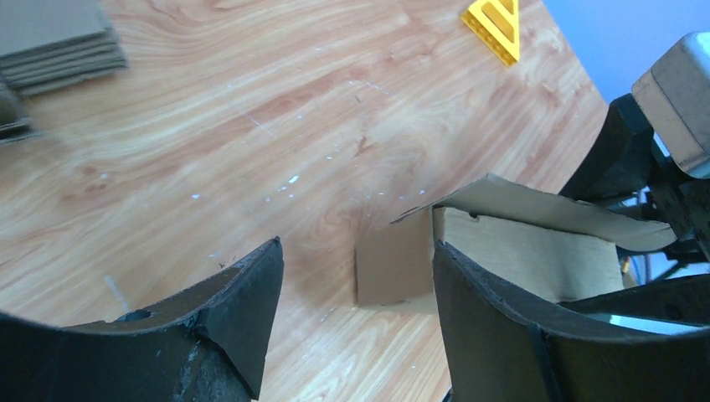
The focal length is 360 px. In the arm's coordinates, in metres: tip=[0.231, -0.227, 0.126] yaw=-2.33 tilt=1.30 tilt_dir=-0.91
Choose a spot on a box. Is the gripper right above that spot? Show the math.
Box: at (541, 238)
Going straight down, the gripper lands at: (275, 284)
Error right in the image ≈ 0.141 m
Error up in the image ≈ 0.027 m
Image right, in the arm's axes = (cos(yaw), sin(yaw)) = (cos(-2.33), sin(-2.33)) = (-0.688, -0.725)
Image up, in the arm's axes = (-sin(yaw), cos(yaw)) = (0.725, -0.688)
Move = error right × image right + error up × image up = 0.141 × (-0.688, -0.725) + 0.027 × (0.725, -0.688) = (-0.077, -0.121) m
New position = tip + move = (0.231, -0.227) + (-0.077, -0.121) = (0.154, -0.348) m
Distance to move = √((-0.077)² + (-0.121)²) = 0.143 m
Lined up (within 0.02 m)? 0.143 ≥ 0.02, so no
